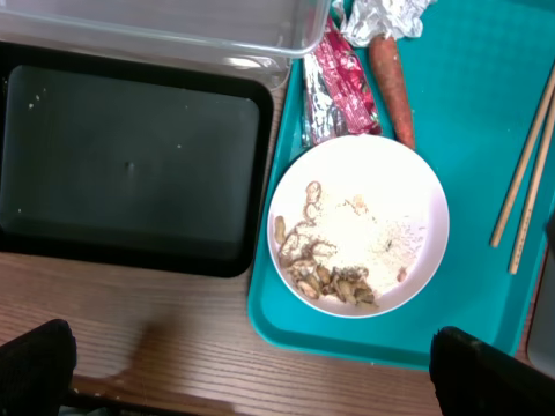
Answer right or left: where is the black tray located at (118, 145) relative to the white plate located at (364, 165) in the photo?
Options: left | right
left
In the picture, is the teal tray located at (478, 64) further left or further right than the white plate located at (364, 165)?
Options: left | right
right
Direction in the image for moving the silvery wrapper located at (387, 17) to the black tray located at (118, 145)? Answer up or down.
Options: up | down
down
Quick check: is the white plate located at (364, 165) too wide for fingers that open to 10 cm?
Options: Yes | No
Yes
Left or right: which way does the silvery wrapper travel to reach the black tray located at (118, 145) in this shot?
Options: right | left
left
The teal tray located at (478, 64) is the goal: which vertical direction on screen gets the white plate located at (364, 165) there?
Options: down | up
up
